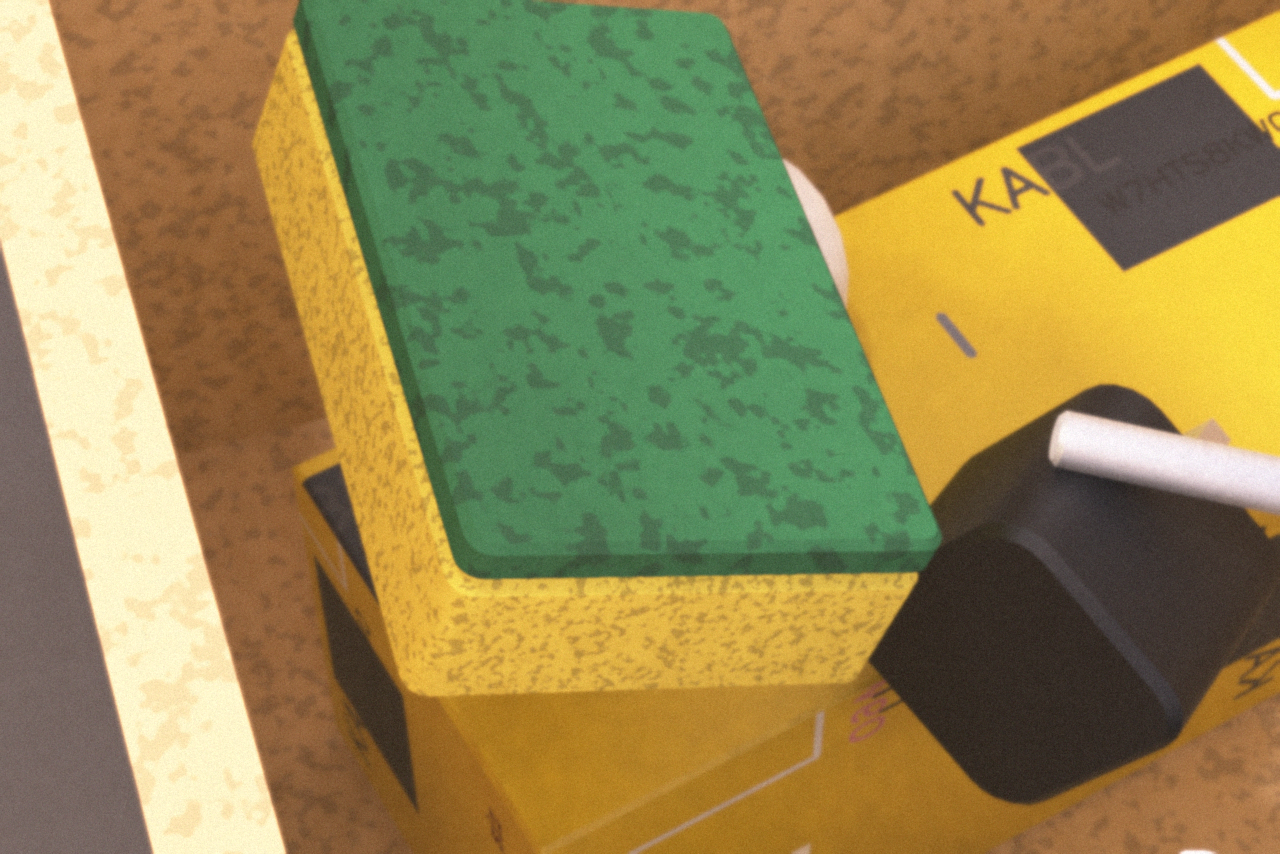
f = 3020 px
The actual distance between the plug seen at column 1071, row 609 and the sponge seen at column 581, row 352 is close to 0.073 meters.
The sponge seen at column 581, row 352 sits 0.339 meters from the camera.
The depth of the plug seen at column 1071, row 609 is 0.369 meters.
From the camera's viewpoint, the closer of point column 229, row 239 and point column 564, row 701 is point column 564, row 701.
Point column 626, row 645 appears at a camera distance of 0.336 meters.
